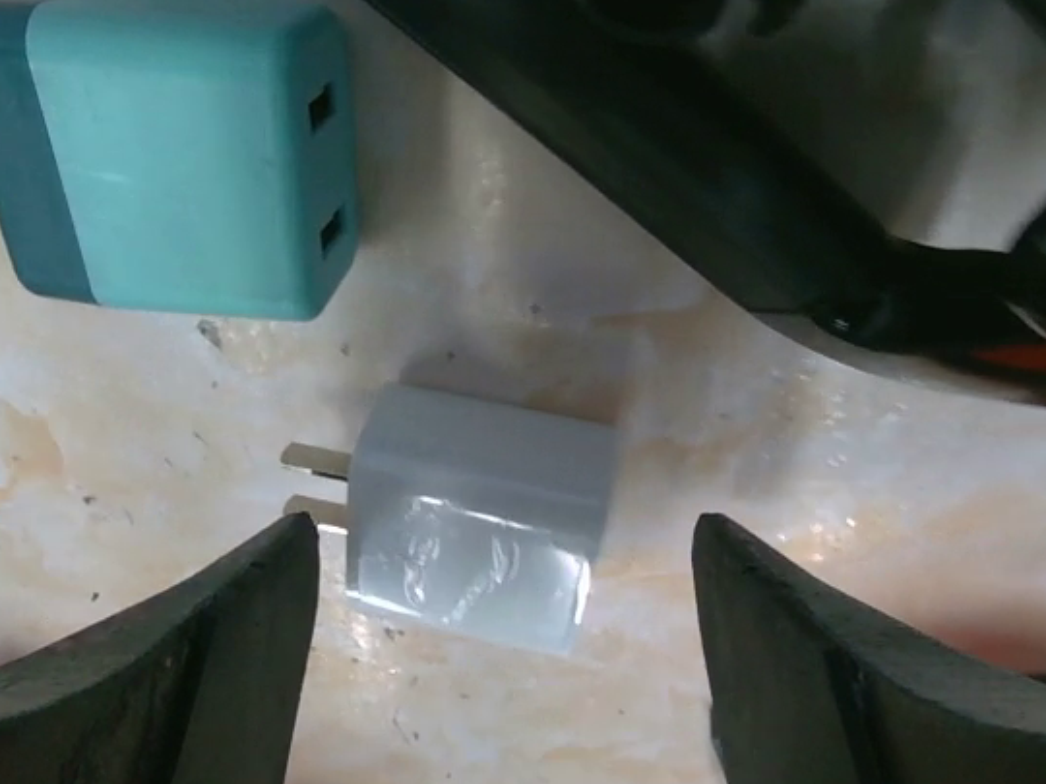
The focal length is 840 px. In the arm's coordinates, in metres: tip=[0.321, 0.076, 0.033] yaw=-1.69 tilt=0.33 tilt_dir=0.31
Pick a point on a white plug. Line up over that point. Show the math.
White plug: pixel (479, 479)
Where the gripper would land: (507, 527)
Error right in the picture: about -0.002 m
Error up in the picture: about 0.017 m
Picture right, in the arm's axes = (cos(yaw), sin(yaw)) = (cos(-1.69), sin(-1.69)) = (-0.119, -0.993)
Picture up, in the arm's axes = (-sin(yaw), cos(yaw)) = (0.993, -0.119)
Move = error right * picture right + error up * picture up = -0.002 * (-0.119, -0.993) + 0.017 * (0.993, -0.119) = (0.017, 0.000) m
Target = tip + move = (0.321, 0.076) + (0.017, 0.000) = (0.338, 0.076) m
Distance to move = sqrt(0.017^2 + 0.000^2) = 0.017 m
Lined up already (within 0.02 m)? 0.017 < 0.02, so yes
